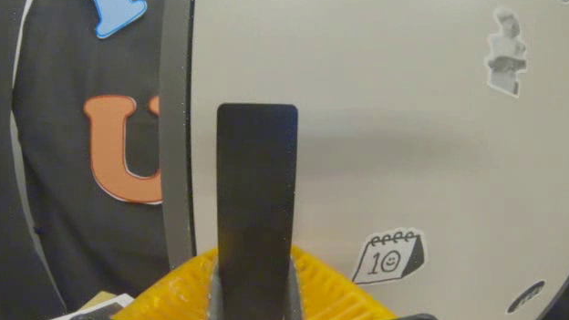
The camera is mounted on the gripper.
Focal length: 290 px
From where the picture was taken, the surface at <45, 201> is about 644 mm away.
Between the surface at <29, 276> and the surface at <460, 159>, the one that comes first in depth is the surface at <460, 159>.
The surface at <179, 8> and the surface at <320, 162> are 127 mm apart.
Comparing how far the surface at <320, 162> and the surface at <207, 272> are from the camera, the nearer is the surface at <207, 272>.
